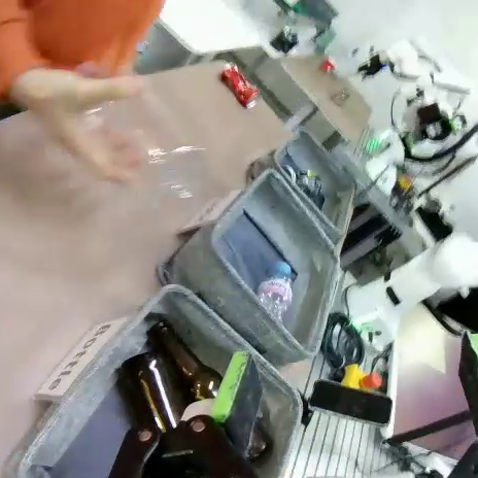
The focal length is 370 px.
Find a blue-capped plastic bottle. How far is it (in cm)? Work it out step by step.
Pixel: (274, 293)
Opposite edges: (262, 282), (292, 296)
Size in the image = sqrt((292 - 262)^2 + (296 - 282)^2) = 33 px
Real size: about 5.1 cm
Distance from the camera = focal length * real size / size in the image = 370 * 5.1 / 33 = 57.2 cm
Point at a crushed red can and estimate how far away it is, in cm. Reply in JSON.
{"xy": [246, 93], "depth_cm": 90.6}
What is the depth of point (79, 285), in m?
0.385
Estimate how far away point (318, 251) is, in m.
0.716
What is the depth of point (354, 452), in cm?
77.5
